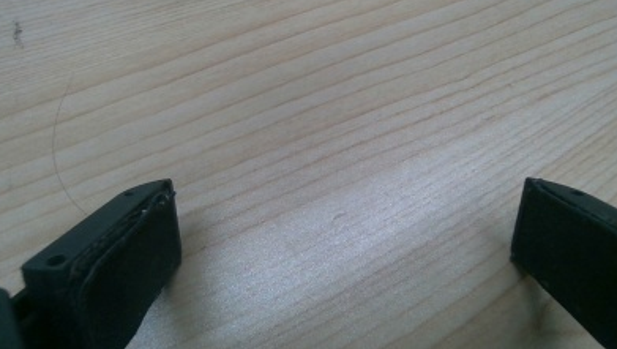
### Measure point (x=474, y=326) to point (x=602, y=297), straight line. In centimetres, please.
3.9

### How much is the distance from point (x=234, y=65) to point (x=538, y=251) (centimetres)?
11.6

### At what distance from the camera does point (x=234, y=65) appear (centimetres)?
13.3

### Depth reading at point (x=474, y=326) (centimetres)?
9.8

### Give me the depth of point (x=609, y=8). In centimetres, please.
15.3

